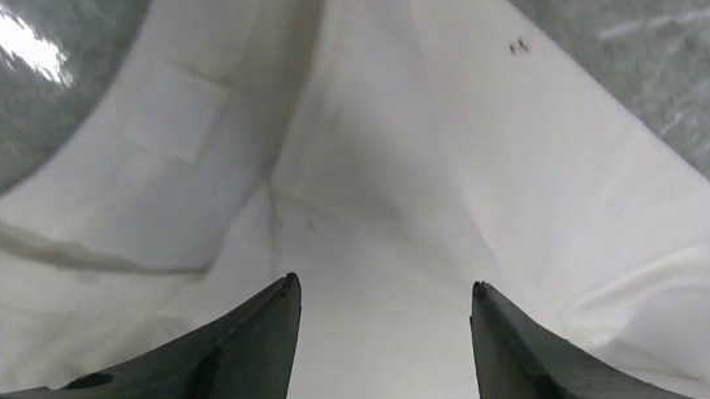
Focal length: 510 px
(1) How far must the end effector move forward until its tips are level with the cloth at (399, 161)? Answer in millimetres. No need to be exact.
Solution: 84
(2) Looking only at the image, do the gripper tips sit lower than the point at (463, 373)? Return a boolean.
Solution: false
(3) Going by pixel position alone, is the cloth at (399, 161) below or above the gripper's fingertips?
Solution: above
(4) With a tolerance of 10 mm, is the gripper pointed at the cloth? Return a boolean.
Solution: false
